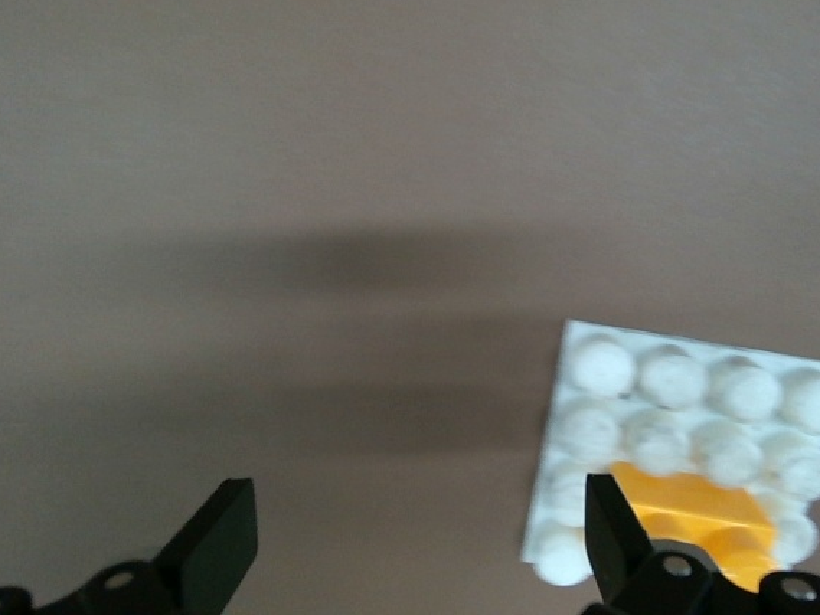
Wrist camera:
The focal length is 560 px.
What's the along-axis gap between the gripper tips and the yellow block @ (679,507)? 3.0 inches
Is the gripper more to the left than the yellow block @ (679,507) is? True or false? True
